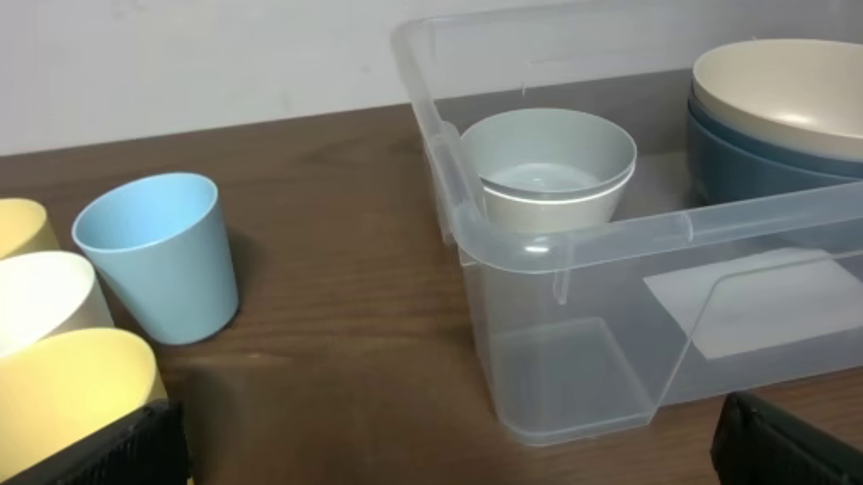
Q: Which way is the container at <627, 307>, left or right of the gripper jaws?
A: Right
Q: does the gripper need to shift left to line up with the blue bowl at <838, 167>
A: No
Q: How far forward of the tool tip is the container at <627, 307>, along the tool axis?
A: 10.5 centimeters
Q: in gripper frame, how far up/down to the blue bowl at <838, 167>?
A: Down by 3.0 centimeters
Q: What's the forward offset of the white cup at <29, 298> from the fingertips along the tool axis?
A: 16.7 centimeters
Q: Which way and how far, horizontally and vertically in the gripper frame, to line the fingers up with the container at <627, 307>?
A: Right by 7.2 centimeters and down by 4.7 centimeters
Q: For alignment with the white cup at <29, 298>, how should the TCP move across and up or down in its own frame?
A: Left by 21.2 centimeters and down by 8.5 centimeters
